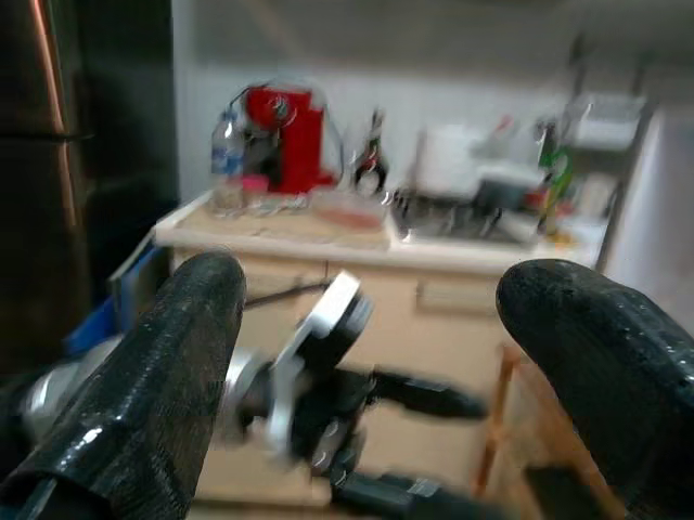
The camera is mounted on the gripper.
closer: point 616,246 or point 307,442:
point 307,442
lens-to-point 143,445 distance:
5.7 cm
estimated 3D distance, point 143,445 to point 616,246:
59.6 cm
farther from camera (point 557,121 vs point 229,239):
point 557,121
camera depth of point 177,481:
6.6 cm
